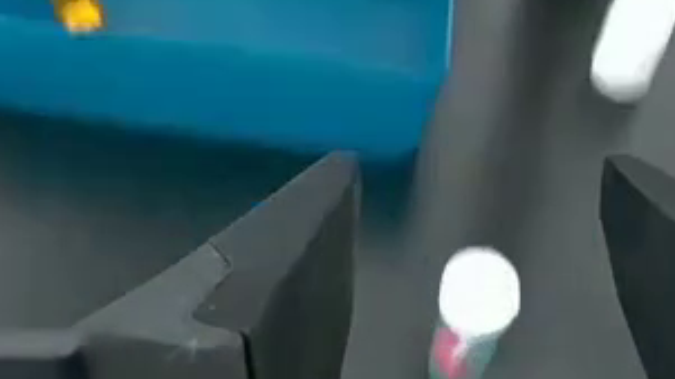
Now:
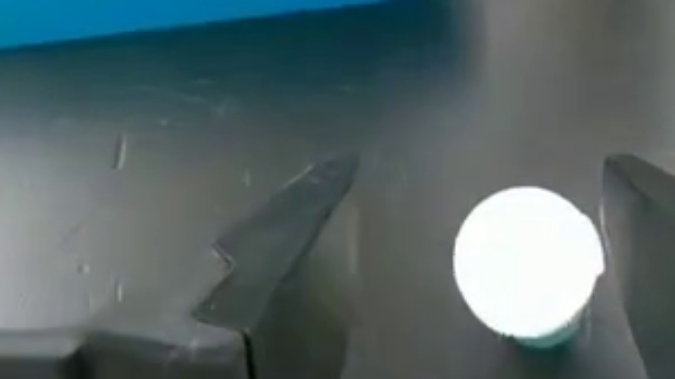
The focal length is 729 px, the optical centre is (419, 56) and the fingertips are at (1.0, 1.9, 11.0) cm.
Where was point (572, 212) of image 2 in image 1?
[511, 271]
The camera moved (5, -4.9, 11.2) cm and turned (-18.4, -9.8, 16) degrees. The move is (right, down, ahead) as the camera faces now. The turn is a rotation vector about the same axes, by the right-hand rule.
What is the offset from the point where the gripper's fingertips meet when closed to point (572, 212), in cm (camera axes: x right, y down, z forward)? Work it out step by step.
Match in image 1: (511, 271)
Lens distortion: small
Corrected for the turn = (511, 271) rotated by (18.4, 9.8, -16) degrees = (660, -14)
Shift in y = -14 − 212 = -226 px
Pixels from centre = -14 − 56 = -70 px
Depth = (focal length × move down − pixels from centre × move ahead) ÷ shift = (729 × (-4.9) − (-70) × 11.2) ÷ (-226) = (-3572.1 − (-784)) ÷ (-226) = -2788.1 ÷ (-226) = 12.3 cm
Right of the camera = (x − centre x) × depth ÷ focal length = (572 − 419) × 12.3 ÷ 729 = 2.6 cm
Down from the camera = (y − centre y) × depth ÷ focal length = (212 − 56) × 12.3 ÷ 729 = 2.6 cm
Offset = (right, down, depth) − fingertips = (2.6, 2.6, 12.3) − (1.0, 1.9, 11.0) = (1.6, 0.7, 1.3) cm
Would the fingertips close on that exact spot? maybe
